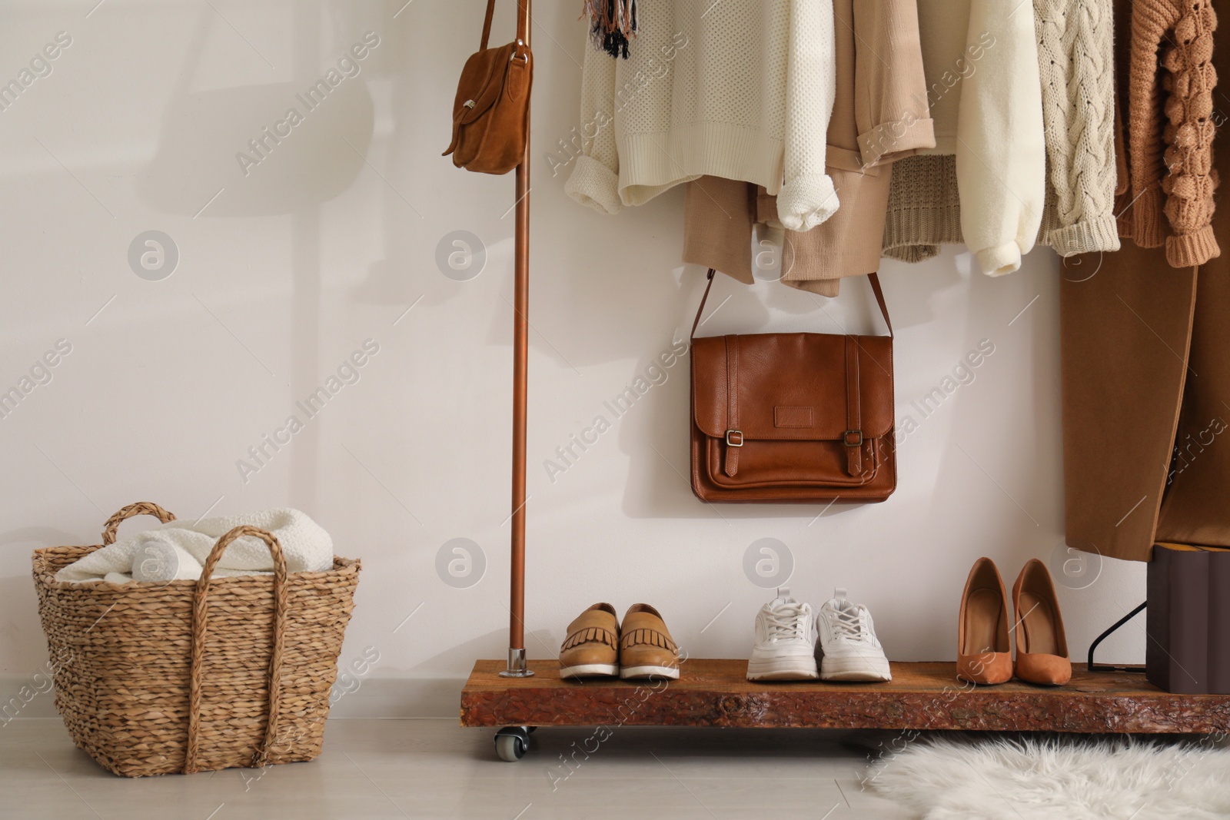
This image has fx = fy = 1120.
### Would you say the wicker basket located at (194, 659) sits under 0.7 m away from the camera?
no

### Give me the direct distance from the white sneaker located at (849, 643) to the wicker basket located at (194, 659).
about 0.90 m

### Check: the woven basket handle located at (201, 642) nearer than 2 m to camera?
yes

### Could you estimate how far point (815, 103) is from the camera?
about 1.49 m

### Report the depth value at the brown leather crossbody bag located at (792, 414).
about 1.79 m

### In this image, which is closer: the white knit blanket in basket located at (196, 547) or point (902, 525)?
the white knit blanket in basket located at (196, 547)

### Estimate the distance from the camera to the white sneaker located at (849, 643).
about 1.61 m

